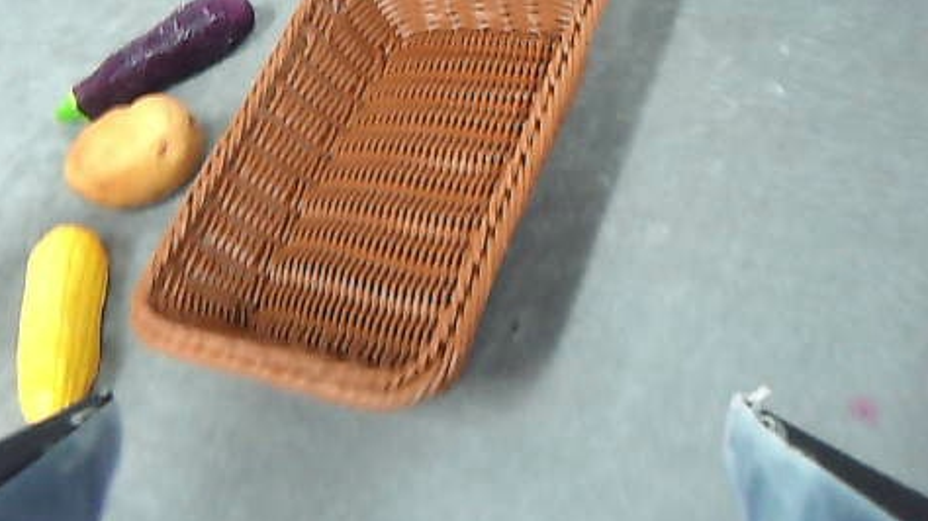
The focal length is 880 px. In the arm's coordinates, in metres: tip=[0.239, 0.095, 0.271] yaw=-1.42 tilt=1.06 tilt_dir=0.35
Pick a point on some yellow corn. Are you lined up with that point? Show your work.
Yellow corn: pixel (61, 320)
Going straight down, the gripper lands: below the picture
Error right in the picture ≈ -0.309 m
Error up in the picture ≈ 0.215 m
Picture right, in the arm's axes = (cos(yaw), sin(yaw)) = (cos(-1.42), sin(-1.42)) = (0.150, -0.989)
Picture up, in the arm's axes = (-sin(yaw), cos(yaw)) = (0.989, 0.150)
Move = error right * picture right + error up * picture up = -0.309 * (0.150, -0.989) + 0.215 * (0.989, 0.150) = (0.166, 0.338) m
New position = tip + move = (0.239, 0.095) + (0.166, 0.338) = (0.405, 0.433) m
Distance to move = sqrt(0.166^2 + 0.338^2) = 0.377 m
Lined up (within 0.02 m)? 0.377 >= 0.02, so no
